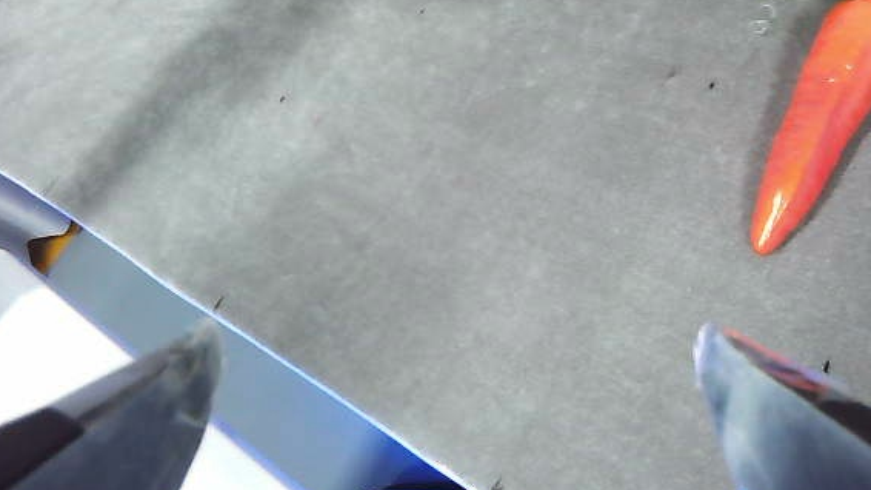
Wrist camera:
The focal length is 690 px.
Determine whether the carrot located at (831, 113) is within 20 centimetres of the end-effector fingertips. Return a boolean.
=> false
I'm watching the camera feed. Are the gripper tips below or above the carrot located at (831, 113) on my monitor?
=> below
